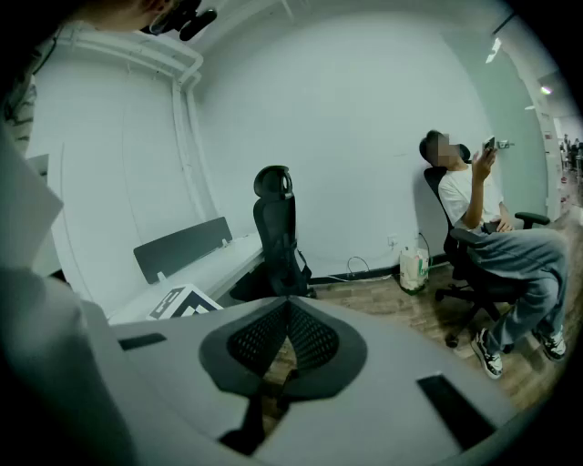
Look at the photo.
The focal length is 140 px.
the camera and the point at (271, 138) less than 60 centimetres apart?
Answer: No
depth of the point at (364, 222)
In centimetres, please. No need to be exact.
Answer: 112
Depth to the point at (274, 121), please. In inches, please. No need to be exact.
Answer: 41
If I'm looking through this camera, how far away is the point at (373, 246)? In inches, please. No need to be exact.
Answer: 45
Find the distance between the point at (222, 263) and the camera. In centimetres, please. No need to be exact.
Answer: 68
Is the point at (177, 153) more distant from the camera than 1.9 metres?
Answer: No
